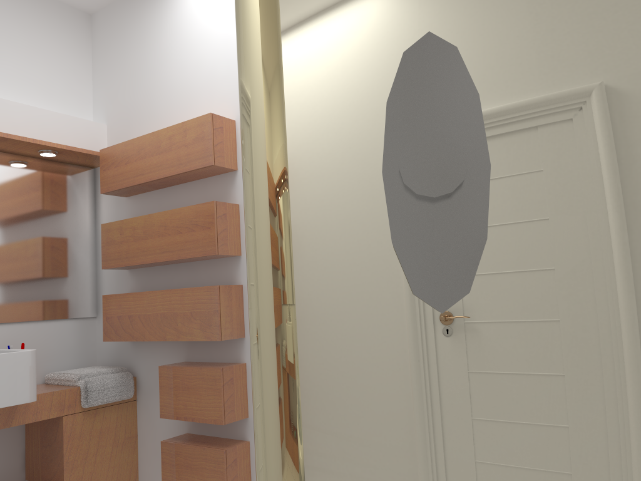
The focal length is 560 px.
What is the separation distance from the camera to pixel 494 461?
0.21 metres

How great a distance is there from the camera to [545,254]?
0.21 m

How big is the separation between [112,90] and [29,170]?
669 millimetres

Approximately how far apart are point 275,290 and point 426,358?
0.06 meters

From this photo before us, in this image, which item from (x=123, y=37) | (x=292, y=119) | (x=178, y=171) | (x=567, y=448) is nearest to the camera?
(x=567, y=448)

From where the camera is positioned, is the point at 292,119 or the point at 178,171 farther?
the point at 178,171

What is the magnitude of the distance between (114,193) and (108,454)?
136 centimetres

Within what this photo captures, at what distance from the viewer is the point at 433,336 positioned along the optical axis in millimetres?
213

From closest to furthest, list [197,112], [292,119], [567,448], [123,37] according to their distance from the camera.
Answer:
1. [567,448]
2. [292,119]
3. [197,112]
4. [123,37]

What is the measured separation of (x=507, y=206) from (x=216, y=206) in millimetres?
2370

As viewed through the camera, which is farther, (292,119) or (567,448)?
(292,119)

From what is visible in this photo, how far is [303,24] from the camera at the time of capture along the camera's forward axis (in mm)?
233

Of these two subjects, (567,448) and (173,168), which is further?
(173,168)

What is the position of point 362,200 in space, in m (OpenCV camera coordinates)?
(0.02, -0.02, 0.22)

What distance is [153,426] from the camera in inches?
115

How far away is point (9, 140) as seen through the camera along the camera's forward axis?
2.71m

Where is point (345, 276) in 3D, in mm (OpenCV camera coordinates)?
(10, 14, 220)

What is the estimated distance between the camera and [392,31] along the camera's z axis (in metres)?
0.23

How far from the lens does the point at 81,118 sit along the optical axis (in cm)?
331

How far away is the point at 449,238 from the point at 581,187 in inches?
2.1

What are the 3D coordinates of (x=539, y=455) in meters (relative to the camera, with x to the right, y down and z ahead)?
(0.08, 0.08, 0.20)

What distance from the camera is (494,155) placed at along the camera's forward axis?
22 centimetres
